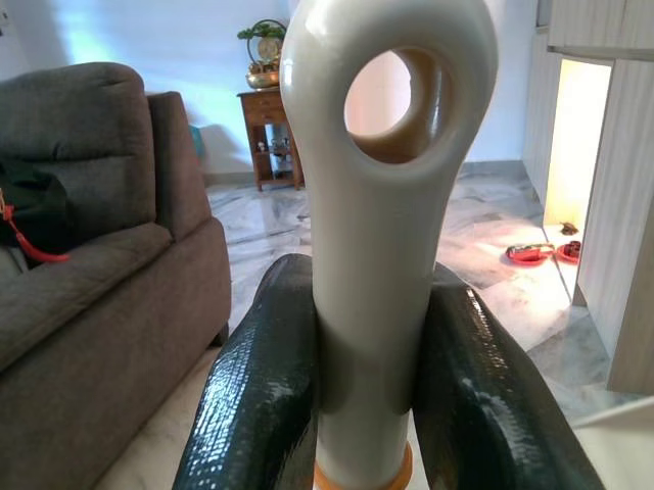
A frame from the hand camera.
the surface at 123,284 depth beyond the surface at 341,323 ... 33 inches
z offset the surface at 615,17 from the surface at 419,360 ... 39 inches
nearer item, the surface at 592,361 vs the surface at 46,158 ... the surface at 46,158
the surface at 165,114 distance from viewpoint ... 41 inches
